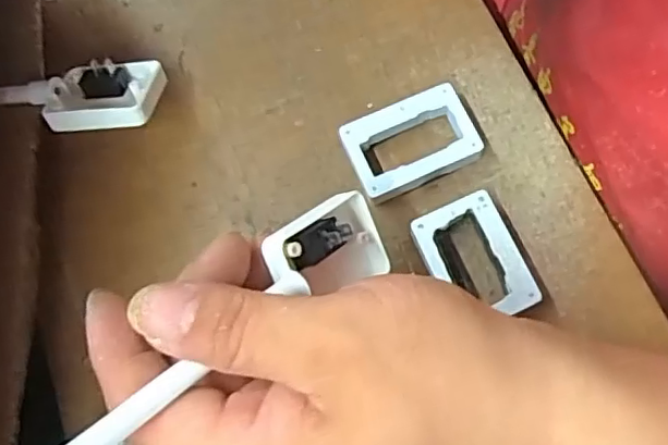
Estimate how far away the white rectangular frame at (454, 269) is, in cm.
29.5
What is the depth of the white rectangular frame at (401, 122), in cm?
31.4
